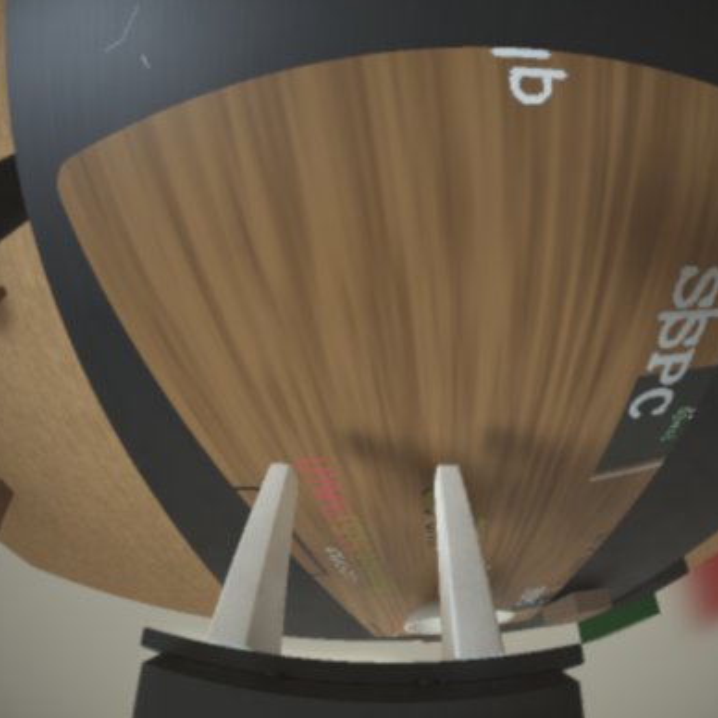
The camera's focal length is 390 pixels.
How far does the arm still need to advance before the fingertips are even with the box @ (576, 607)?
approximately 2.0 cm
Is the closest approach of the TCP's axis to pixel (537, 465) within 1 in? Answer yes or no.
no
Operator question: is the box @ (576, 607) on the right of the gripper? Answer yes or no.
yes
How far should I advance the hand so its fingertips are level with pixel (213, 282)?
approximately 2.1 cm
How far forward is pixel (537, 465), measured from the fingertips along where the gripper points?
approximately 2.8 cm
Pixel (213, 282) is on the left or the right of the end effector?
left
